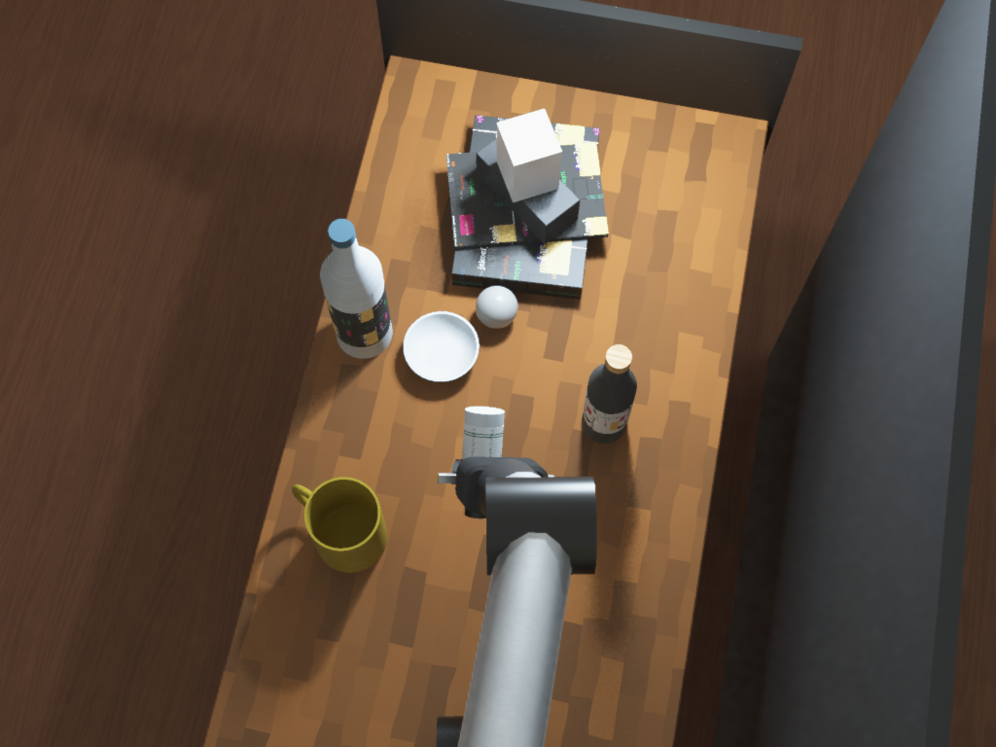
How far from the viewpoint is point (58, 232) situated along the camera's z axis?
2.90m

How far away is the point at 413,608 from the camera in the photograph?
1.74 meters

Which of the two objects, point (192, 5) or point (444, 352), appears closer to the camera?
point (444, 352)

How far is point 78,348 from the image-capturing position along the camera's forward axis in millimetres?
2805

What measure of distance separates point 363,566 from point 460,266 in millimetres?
423

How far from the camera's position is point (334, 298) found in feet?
5.53

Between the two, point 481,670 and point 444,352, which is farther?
point 444,352

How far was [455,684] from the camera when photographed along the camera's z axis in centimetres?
170.1

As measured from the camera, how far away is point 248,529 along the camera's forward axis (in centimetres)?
267.0

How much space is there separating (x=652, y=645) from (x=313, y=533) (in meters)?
0.44

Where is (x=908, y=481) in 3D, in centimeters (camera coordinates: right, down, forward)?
(42.3, 11.2, 142.7)

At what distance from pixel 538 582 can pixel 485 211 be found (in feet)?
2.55

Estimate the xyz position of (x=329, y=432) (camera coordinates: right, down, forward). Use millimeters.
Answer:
(-221, 77, 1819)

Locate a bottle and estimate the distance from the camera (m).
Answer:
(355, 294), 1.676 m

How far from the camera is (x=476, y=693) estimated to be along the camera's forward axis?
3.836ft

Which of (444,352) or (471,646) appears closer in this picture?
(471,646)

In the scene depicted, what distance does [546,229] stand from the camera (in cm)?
182.4

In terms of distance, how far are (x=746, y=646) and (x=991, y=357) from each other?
883mm
